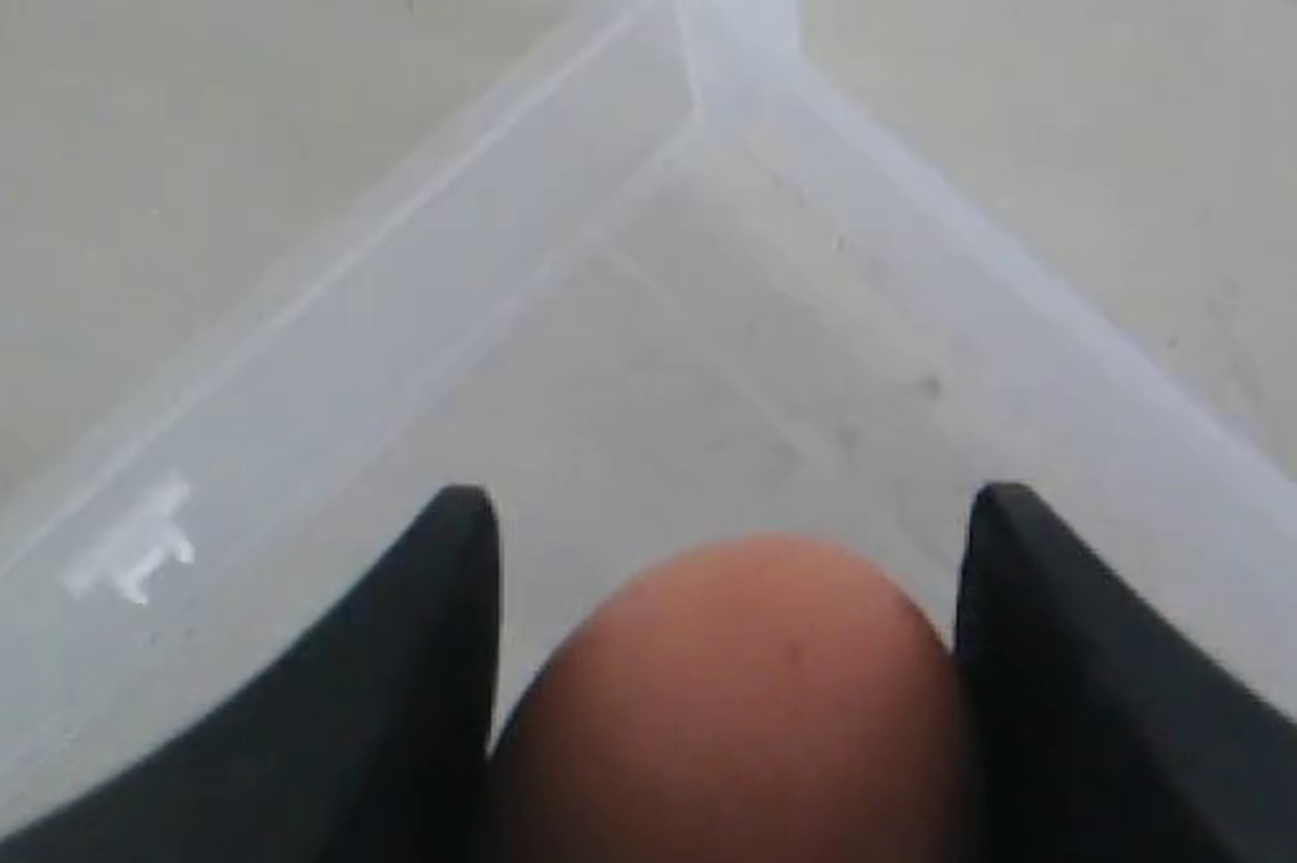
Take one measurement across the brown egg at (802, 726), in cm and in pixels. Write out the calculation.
Physical span: about 3.6 cm
Endpoints: (510, 726), (968, 726)
Span in the image = 968 - 510 = 458 px
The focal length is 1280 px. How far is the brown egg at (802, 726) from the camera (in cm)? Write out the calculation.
Depth = focal length * physical span / span in the image = 1280 * 3.6 / 458 = 10.1 cm
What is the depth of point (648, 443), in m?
0.29
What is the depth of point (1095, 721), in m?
0.09
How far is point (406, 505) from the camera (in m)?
0.29
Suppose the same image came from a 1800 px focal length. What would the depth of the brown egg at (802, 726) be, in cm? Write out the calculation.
Depth = focal length * physical span / span in the image = 1800 * 3.6 / 458 = 14.1 cm
